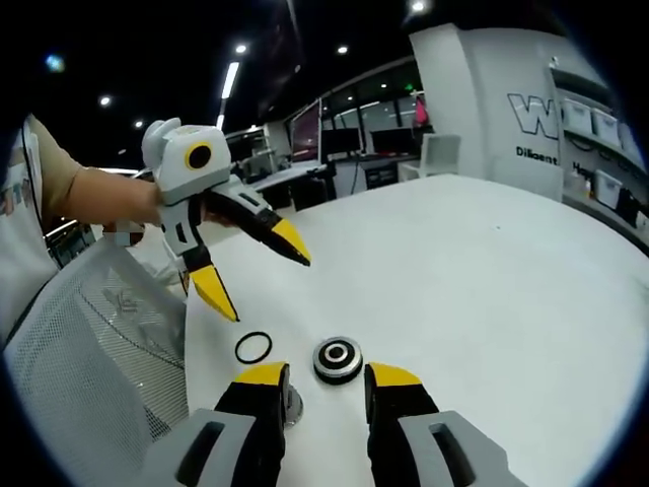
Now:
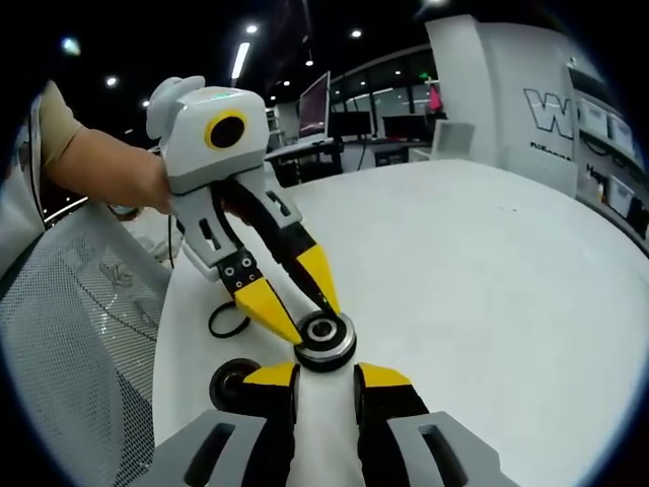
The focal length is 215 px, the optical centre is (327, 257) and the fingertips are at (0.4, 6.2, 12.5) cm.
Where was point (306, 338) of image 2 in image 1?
[323, 359]
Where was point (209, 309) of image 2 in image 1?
[231, 336]
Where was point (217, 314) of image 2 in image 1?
[242, 341]
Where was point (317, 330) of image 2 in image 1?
[332, 353]
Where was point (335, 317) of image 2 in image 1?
[345, 342]
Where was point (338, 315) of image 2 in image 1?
[348, 341]
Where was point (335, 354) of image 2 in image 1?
[346, 371]
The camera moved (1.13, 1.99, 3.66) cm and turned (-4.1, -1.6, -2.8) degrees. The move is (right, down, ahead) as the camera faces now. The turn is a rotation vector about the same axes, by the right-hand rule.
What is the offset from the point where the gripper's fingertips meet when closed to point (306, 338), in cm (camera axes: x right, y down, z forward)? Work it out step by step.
Match in image 1: (323, 359)
Lens distortion: small
Without the rotation = (323, 359) rotated by (4.1, 1.6, 2.8) degrees = (325, 341)
Parallax in x = 325 − 306 = 19 px
Pixels from centre = 325 − 327 = -2 px
Depth = (focal length × move right − pixels from centre × move ahead) ÷ parallax = (215 × 1.13 − (-2) × 3.66) ÷ 19 = (242.95 − (-7.32)) ÷ 19 = 250.27 ÷ 19 = 13.2 cm
Right of the camera ≈ -1.3 cm
Down from the camera ≈ 5.2 cm
From the fingertips = (right, down, depth) − fingertips = (-1.3, 5.2, 13.2) − (0.4, 6.2, 12.5) = (-1.7, -1.0, 0.7) cm
Between the fingers? maybe
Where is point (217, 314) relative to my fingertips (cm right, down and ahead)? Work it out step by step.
Match in image 1: (242, 341)
Lens distortion: large, but it has little effect on this depth
Without the rotation = (242, 341) rotated by (4.1, 1.6, 2.8) degrees = (247, 319)
Parallax in x = 247 − 217 = 30 px
Pixels from centre = 247 − 327 = -80 px
Depth = (focal length × move right − pixels from centre × move ahead) ÷ parallax = (215 × 1.13 − (-80) × 3.66) ÷ 30 = (242.95 − (-292.8)) ÷ 30 = 535.75 ÷ 30 = 17.9 cm
Right of the camera ≈ -10.3 cm
Down from the camera ≈ 5.3 cm
From the fingertips = (right, down, depth) − fingertips = (-10.3, 5.3, 17.9) − (0.4, 6.2, 12.5) = (-10.7, -0.9, 5.4) cm
Between the fingers? no
